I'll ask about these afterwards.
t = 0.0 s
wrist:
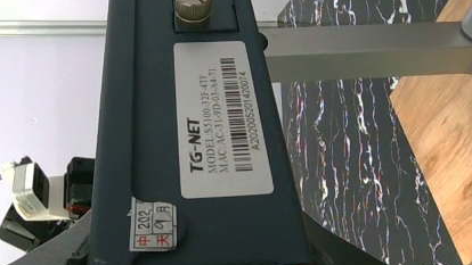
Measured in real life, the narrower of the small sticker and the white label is the small sticker.
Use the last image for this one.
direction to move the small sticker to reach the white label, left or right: right
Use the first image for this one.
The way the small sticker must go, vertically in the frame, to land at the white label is up.
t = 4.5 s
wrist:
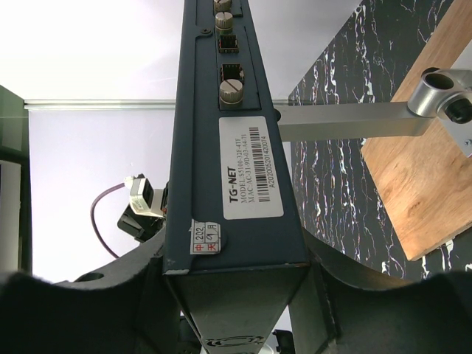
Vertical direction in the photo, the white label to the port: up.
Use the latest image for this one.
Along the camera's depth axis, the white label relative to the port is closer.
